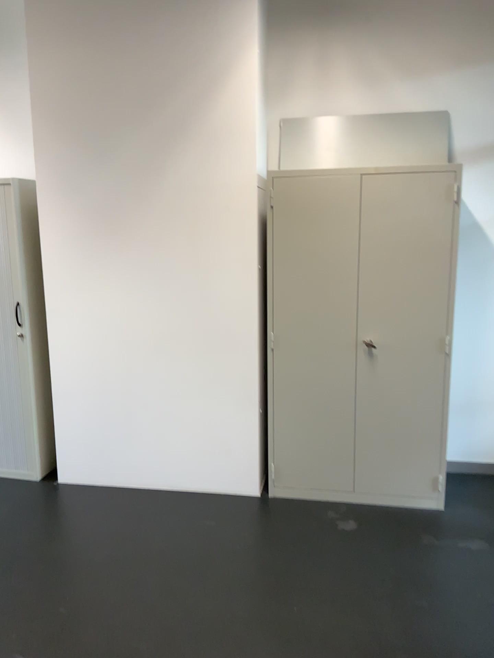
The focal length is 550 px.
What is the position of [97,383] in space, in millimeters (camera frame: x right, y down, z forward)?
(-909, 376, 3359)

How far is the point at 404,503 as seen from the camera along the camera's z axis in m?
3.14

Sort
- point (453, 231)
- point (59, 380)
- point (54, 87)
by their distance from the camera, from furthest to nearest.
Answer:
point (59, 380), point (54, 87), point (453, 231)

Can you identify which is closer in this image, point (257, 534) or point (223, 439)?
point (257, 534)

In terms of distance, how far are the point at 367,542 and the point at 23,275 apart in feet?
8.16

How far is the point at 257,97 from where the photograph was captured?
9.68 feet

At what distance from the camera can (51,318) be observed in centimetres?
334

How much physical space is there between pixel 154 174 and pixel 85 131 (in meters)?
0.47

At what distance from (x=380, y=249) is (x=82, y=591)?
2195 millimetres

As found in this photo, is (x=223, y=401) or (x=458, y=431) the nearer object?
(x=223, y=401)

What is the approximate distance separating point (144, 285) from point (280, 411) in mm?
1083

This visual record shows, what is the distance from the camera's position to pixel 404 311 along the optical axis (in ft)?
9.69

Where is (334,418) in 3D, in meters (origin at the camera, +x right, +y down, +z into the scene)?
(0.51, 0.56, 3.13)

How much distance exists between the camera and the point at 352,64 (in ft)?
10.8

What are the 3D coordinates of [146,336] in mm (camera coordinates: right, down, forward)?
(-590, 89, 3256)

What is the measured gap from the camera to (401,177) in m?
2.84

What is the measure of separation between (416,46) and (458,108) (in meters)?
0.43

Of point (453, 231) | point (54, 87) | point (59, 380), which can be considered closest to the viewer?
point (453, 231)

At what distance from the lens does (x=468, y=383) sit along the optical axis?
345cm

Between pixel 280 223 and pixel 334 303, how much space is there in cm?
53

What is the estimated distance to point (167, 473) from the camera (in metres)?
3.39

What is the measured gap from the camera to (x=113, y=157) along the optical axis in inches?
122

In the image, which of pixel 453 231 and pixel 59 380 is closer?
pixel 453 231
